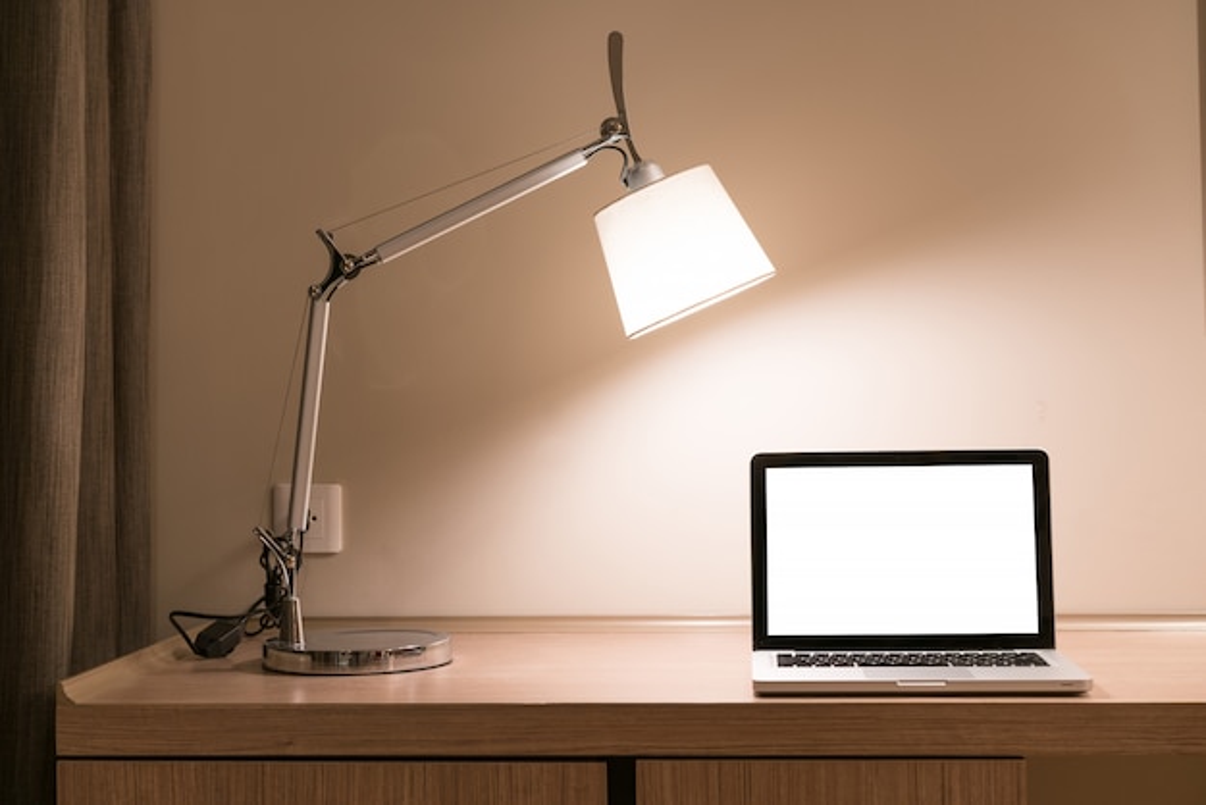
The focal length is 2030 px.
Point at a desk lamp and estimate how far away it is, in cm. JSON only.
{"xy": [650, 291], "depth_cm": 221.4}
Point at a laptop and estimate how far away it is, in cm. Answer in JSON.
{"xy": [906, 574], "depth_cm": 220.9}
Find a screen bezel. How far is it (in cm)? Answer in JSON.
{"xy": [904, 638], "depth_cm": 219.0}
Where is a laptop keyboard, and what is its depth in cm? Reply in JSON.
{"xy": [910, 659], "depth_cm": 211.5}
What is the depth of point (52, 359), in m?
2.11
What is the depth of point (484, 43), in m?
2.50
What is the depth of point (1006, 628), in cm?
219.2
